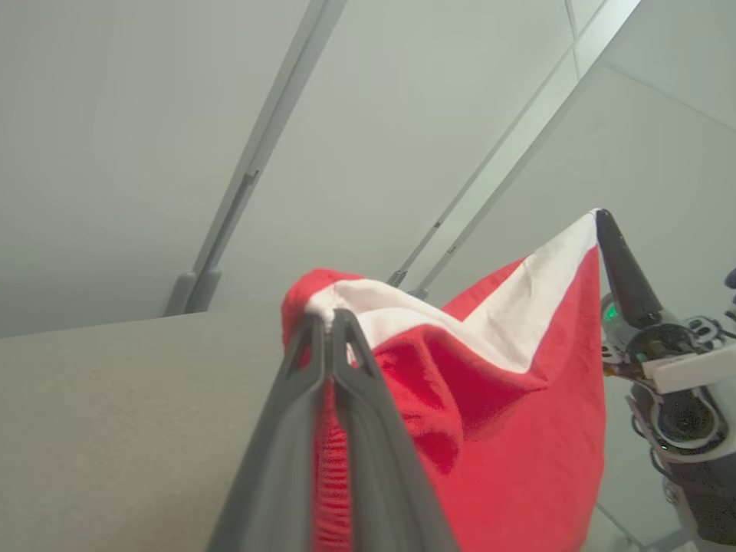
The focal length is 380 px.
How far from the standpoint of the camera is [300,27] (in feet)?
1.976

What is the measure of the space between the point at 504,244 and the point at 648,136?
1.490 ft

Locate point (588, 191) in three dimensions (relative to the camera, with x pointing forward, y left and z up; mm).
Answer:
(1124, -619, 239)

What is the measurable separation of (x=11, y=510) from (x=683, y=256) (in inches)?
52.25

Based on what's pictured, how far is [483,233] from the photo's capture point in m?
1.292

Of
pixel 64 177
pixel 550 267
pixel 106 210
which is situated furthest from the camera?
pixel 106 210

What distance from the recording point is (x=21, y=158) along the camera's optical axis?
16.87 inches

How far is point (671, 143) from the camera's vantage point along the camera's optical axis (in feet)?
3.322

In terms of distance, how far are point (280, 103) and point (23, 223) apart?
414mm

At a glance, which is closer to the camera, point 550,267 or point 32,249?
point 550,267

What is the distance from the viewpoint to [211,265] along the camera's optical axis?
0.785 meters

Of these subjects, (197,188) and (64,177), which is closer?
(64,177)

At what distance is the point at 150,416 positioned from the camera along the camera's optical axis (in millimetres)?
354

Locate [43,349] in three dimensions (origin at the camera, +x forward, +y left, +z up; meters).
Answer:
(0.354, 0.335, -0.076)

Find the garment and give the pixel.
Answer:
(519,415)

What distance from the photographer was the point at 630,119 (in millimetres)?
1057

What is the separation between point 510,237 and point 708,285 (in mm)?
496

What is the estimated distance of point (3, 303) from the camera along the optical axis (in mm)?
506
